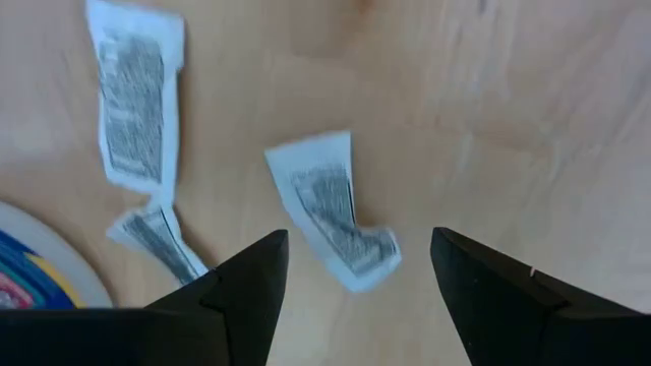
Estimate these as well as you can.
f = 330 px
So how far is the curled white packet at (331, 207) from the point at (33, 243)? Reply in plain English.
The segment joining the curled white packet at (331, 207) and the point at (33, 243) has a length of 11.9 centimeters.

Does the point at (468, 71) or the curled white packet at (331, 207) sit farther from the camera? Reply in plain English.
Comparing the curled white packet at (331, 207) and the point at (468, 71), the more distant object is the curled white packet at (331, 207).

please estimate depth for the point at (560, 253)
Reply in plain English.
The point at (560, 253) lies at roughly 11.5 centimeters from the camera.

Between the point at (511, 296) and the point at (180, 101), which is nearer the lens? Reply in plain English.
Between the point at (180, 101) and the point at (511, 296), the lens is nearest to the point at (511, 296).

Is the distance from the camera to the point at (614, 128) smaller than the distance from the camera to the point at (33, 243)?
Yes.

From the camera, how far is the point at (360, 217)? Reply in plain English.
The distance from the camera to the point at (360, 217) is 11.8 centimeters.

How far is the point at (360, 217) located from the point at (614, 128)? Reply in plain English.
A straight line from the point at (360, 217) to the point at (614, 128) would be 8.1 centimeters long.

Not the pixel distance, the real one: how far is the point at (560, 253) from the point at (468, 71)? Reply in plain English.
The real-world distance between the point at (560, 253) and the point at (468, 71) is approximately 7.4 centimeters.

